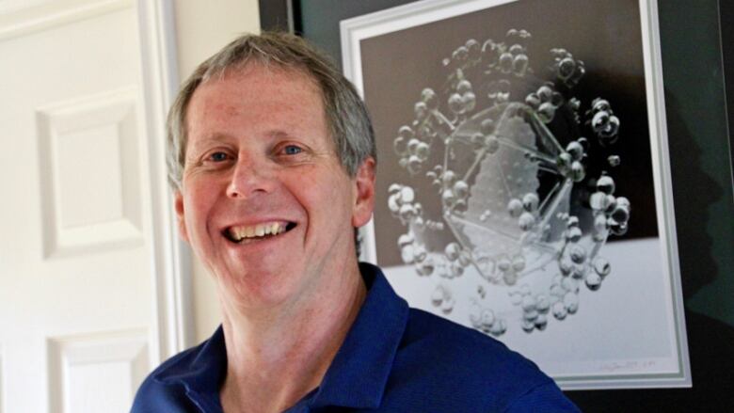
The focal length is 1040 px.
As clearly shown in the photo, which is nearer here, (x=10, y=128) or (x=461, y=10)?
(x=461, y=10)

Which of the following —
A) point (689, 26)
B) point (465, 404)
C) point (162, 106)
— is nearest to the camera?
point (465, 404)

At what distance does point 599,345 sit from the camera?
1.32m

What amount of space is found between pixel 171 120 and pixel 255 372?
1.08 feet

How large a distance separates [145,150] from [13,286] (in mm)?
423

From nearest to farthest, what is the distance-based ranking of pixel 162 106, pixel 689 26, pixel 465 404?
pixel 465 404 → pixel 689 26 → pixel 162 106

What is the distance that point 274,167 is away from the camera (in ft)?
3.85

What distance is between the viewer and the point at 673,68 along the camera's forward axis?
1268 mm

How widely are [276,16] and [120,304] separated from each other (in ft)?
1.96

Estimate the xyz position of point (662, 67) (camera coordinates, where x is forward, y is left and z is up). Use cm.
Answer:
(127, -36, 17)

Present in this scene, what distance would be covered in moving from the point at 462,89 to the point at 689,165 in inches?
13.2

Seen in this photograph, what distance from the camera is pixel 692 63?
126 centimetres

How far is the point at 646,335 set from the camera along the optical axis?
128 cm

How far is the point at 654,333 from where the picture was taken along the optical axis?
128 cm

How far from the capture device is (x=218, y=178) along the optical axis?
3.95 ft

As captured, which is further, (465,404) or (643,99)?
(643,99)

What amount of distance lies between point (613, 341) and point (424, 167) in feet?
1.17

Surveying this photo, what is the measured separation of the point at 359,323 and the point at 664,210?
15.9 inches

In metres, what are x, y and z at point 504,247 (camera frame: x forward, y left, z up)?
(1.39, -0.18, -0.06)

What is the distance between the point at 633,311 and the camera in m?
1.29

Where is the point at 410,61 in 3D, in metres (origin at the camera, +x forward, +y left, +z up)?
(1.48, -0.06, 0.21)

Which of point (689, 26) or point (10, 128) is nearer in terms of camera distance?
point (689, 26)

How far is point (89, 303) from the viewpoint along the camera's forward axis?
186 centimetres
